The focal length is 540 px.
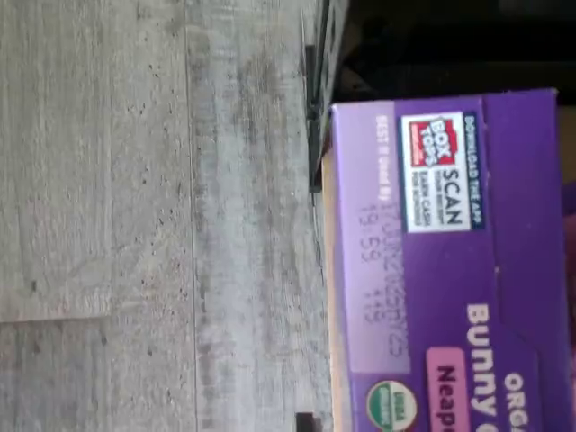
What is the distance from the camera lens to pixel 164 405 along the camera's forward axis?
0.37 m

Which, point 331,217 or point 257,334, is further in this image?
point 257,334

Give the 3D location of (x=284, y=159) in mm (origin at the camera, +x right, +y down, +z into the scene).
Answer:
(-8, -48, 396)

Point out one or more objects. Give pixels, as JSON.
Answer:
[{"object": "purple box", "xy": [451, 270]}]

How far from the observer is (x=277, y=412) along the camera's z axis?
37.2 centimetres

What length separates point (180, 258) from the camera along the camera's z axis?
1.260 feet

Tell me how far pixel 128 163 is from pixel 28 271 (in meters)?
0.10

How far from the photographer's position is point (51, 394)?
0.37 m

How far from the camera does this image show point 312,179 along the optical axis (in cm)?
38.0

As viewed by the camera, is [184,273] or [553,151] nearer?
[553,151]

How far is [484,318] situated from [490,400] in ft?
0.05

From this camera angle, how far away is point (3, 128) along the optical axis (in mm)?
394

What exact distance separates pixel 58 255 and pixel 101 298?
43mm

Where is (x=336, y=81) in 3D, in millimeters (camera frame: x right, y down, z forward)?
(15, -53, 199)

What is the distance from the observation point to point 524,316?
4.31 inches

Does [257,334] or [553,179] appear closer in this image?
[553,179]

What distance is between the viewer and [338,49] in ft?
0.57

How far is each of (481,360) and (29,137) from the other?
1.233 ft
